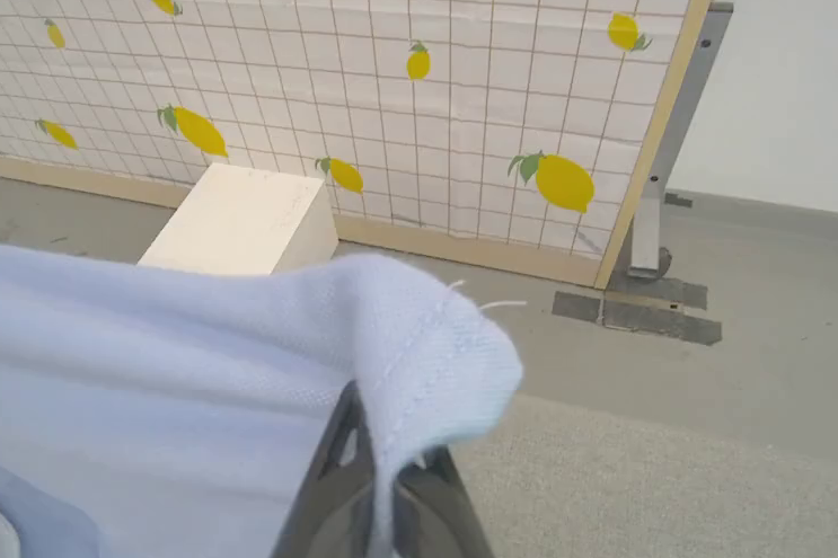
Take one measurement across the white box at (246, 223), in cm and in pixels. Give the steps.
Real size ≈ 27.9 cm
Edges: (174, 212), (337, 237)
Size in the image = √((337 - 174)² + (237 - 212)²) = 165 px
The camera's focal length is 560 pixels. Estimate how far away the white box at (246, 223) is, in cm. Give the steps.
Depth = focal length · real size / size in the image = 560 · 27.9 / 165 = 94.7 cm
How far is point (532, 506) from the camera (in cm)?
36.9
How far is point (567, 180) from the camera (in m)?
0.775
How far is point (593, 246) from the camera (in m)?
0.849
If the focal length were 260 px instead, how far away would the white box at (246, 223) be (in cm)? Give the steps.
Depth = focal length · real size / size in the image = 260 · 27.9 / 165 = 44.0 cm
